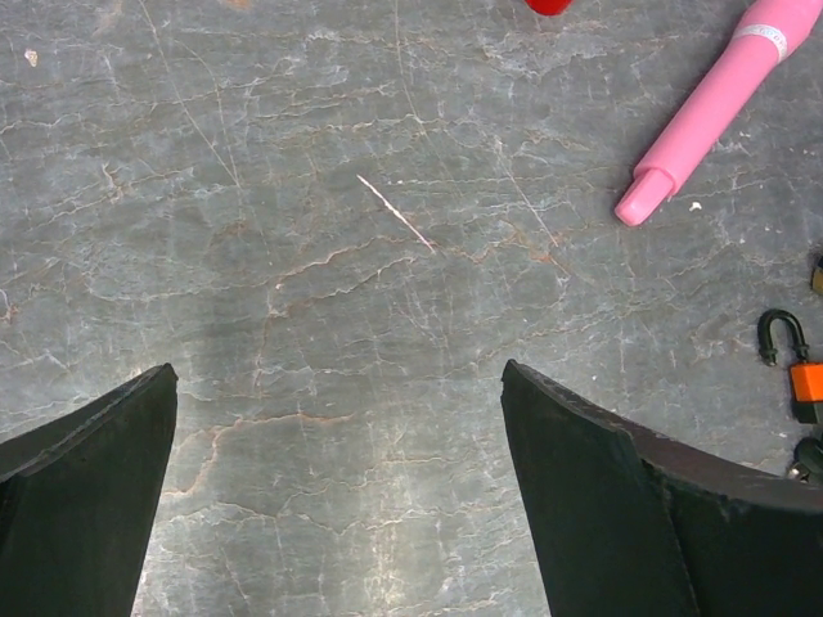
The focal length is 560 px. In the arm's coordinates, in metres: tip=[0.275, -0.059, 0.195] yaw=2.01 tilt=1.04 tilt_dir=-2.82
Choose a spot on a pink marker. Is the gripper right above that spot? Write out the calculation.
Pink marker: at (731, 82)
Spot straight below the gripper: (280, 386)
Gap right in the image ≈ 0.304 m
Gap up in the image ≈ 0.210 m
Image right, in the arm's axes = (cos(yaw), sin(yaw)) = (cos(2.01), sin(2.01)) = (-0.425, 0.905)
Image up, in the arm's axes = (-sin(yaw), cos(yaw)) = (-0.905, -0.425)
Move = gap right · image right + gap up · image up = 0.304 · (-0.425, 0.905) + 0.210 · (-0.905, -0.425) = (-0.319, 0.186) m
Goal = tip + move = (0.275, -0.059) + (-0.319, 0.186) = (-0.044, 0.127) m
Length of the move = √((-0.319)² + 0.186²) = 0.369 m
Lined up (within 0.02 m)? 0.369 ≥ 0.02, so no
